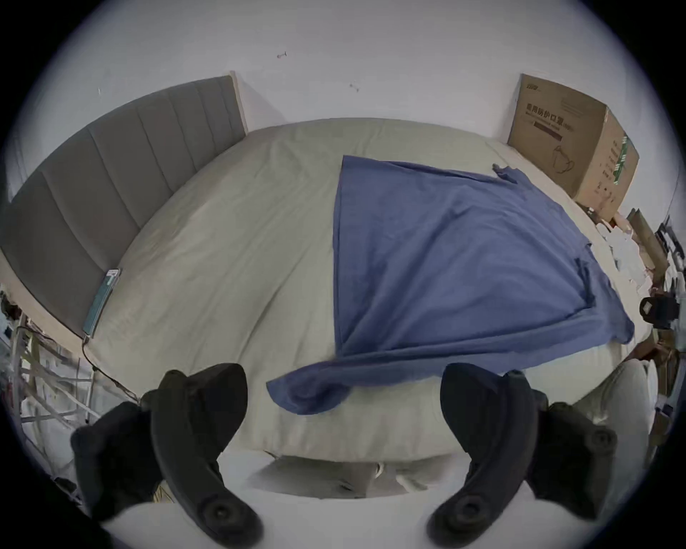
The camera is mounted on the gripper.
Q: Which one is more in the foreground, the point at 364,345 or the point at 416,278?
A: the point at 364,345
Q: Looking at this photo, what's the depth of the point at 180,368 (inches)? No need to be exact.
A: about 6 inches
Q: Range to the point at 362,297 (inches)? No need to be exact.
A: about 8 inches
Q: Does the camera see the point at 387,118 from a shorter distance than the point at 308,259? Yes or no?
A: no
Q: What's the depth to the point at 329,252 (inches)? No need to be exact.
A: about 10 inches
